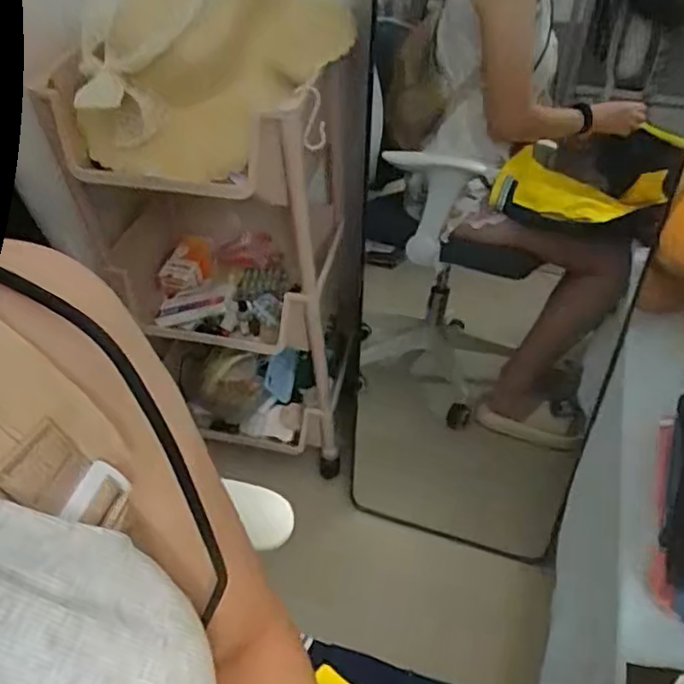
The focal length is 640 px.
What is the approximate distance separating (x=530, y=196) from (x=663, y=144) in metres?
0.54

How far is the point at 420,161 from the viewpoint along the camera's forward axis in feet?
4.71

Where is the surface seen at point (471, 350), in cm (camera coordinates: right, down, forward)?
(41.0, 2.6, 201.3)

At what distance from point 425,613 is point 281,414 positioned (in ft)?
1.59

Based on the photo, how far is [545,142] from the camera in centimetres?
195.9

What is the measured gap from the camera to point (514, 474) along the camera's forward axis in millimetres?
1712

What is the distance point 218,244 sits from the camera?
4.084 ft

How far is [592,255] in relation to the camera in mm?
1470

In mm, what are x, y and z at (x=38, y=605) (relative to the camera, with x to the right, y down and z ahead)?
(-98, 85, 205)

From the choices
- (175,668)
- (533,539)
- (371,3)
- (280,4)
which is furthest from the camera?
(533,539)

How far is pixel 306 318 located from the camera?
1.02m

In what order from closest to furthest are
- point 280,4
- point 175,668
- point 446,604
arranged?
1. point 175,668
2. point 280,4
3. point 446,604

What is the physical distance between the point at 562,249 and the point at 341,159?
2.340 feet

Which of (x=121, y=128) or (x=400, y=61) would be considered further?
(x=400, y=61)

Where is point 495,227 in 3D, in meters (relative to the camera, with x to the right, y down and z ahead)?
(0.370, -0.277, 1.532)

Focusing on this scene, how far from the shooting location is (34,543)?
0.675 feet

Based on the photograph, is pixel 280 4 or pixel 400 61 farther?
pixel 400 61

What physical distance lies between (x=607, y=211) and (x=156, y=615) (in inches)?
57.33

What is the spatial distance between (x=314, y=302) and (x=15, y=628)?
2.633ft

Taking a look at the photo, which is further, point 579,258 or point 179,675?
point 579,258

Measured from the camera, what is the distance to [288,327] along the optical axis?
104.9cm

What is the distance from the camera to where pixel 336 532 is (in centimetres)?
130.8

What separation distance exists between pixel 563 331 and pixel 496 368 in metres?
0.33
